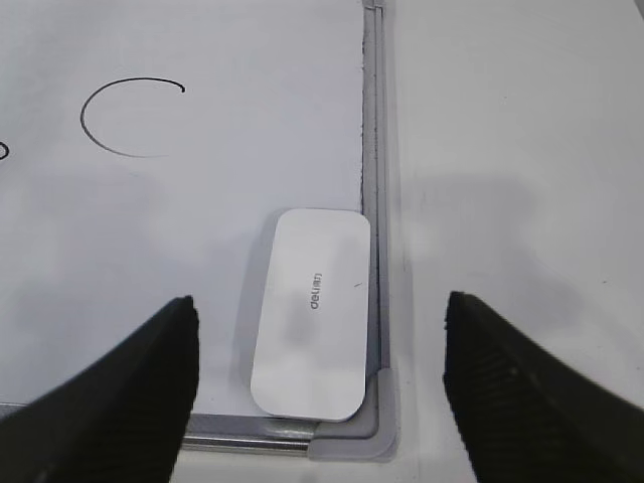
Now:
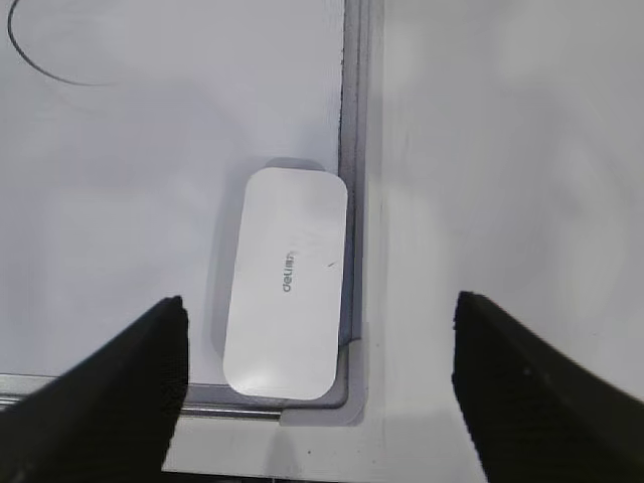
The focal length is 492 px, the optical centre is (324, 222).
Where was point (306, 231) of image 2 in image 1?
[332, 258]
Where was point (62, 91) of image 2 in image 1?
[119, 161]
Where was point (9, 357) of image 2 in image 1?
[38, 389]
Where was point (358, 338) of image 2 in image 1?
[387, 367]
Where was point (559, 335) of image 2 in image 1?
[600, 370]
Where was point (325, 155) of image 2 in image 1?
[349, 204]
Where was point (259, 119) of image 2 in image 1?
[289, 178]
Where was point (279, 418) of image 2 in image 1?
[307, 448]
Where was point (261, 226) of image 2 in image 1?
[289, 254]
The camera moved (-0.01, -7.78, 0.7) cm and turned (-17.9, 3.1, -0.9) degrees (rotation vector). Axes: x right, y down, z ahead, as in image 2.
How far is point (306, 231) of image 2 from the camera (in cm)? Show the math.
Match in image 1: (332, 258)
Lens distortion: small
Without the rotation = (332, 258) rotated by (17.9, -3.1, 0.9) degrees = (306, 102)
Shift in y = 102 - 231 = -129 px
Pixels from centre = 102 - 222 = -120 px
Depth = (focal length × move down - pixels from centre × move ahead) / shift = (492 × (-7.78) - (-120) × 0.7) / (-129) = (-3827.76 - (-84)) / (-129) = -3743.76 / (-129) = 29.0 cm
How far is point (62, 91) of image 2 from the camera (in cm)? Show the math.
Match in image 1: (119, 161)
Lens distortion: small
Without the rotation = (119, 161) rotated by (17.9, -3.1, 0.9) degrees = (67, -15)
Shift in y = -15 - 91 = -106 px
Pixels from centre = -15 - 222 = -237 px
Depth = (focal length × move down - pixels from centre × move ahead) / shift = (492 × (-7.78) - (-237) × 0.7) / (-106) = (-3827.76 - (-165.9)) / (-106) = -3661.86 / (-106) = 34.5 cm
